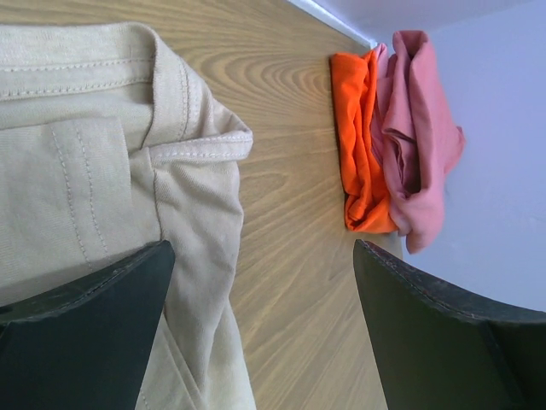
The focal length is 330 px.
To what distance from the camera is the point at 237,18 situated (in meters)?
0.213

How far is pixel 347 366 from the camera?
0.347 meters

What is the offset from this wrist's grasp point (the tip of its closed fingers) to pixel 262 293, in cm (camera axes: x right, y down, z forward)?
(-0.3, 3.9, 7.3)

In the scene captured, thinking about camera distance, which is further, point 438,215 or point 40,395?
point 438,215

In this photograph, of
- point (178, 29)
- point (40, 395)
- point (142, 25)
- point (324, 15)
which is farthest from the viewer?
point (324, 15)

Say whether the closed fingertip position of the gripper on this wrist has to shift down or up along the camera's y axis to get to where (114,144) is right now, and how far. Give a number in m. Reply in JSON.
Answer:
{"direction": "up", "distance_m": 0.042}

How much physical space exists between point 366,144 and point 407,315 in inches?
10.85

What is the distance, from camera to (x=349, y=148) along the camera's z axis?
1.107ft

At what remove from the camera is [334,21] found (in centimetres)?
36.2

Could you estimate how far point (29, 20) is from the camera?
114 millimetres

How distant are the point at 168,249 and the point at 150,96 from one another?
6.8 cm

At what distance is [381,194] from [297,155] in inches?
4.57

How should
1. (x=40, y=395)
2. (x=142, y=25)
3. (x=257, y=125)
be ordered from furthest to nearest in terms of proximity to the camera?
(x=257, y=125)
(x=142, y=25)
(x=40, y=395)

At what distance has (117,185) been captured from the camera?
13.4 cm

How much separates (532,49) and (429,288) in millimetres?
551

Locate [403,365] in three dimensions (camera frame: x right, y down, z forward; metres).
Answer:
(0.036, 0.044, 0.093)

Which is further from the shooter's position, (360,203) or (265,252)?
(360,203)

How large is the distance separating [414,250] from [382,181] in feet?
0.681

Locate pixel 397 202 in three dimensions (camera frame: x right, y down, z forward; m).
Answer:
(0.121, -0.007, 0.330)

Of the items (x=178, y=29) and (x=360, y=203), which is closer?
(x=178, y=29)

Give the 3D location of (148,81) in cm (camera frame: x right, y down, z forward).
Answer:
(-5.7, -5.7, 14.9)

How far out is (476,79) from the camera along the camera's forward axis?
19.89 inches

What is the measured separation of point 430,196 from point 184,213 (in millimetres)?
253

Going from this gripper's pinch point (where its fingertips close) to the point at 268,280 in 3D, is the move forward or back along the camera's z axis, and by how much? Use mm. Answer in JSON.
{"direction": "forward", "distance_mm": 79}

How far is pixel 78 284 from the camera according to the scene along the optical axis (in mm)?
93

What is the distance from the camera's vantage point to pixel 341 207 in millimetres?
350

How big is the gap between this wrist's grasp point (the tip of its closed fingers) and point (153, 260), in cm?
4.7
